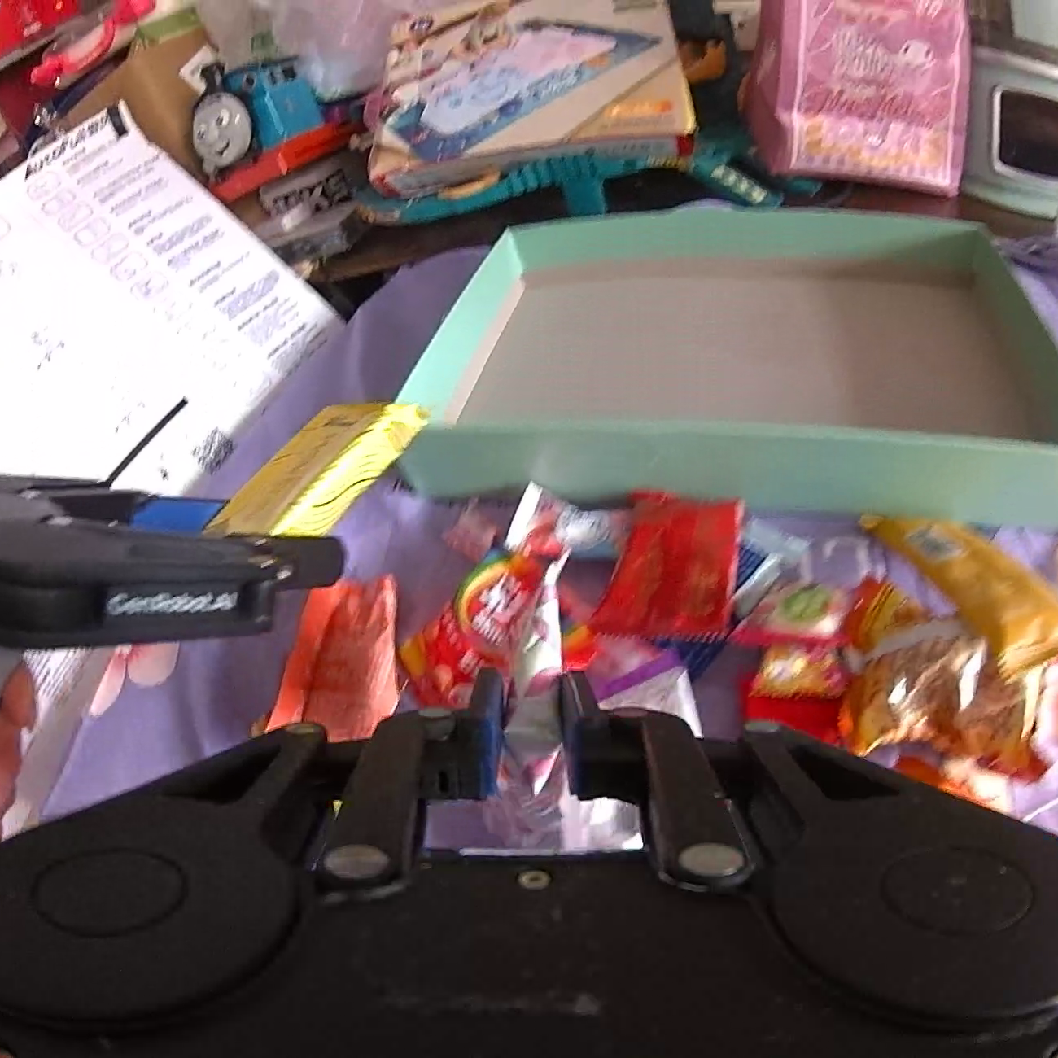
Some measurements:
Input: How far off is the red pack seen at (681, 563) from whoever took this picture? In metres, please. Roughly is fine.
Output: 0.25
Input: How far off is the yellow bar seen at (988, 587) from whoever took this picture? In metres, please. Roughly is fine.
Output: 0.18
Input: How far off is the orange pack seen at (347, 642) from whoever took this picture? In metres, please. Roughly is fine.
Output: 0.27
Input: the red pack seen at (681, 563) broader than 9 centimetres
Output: no
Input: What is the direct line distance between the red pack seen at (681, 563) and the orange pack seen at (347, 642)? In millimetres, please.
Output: 153
